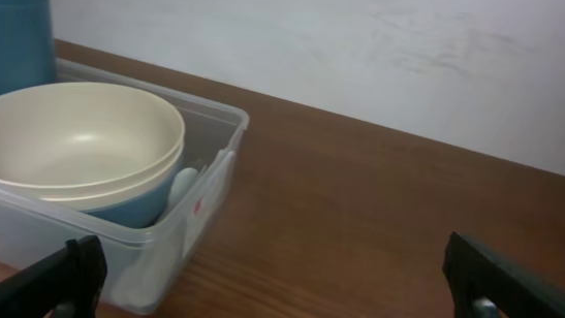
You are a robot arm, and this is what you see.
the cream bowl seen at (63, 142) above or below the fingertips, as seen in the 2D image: above
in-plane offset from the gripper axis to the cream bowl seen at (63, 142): 20.5 cm to the left, 7.8 cm down
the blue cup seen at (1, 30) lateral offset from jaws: 22.5 cm to the left
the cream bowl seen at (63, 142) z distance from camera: 33.4 cm
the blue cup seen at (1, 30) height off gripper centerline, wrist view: 3.2 cm up
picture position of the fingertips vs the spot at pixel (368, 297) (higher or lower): higher
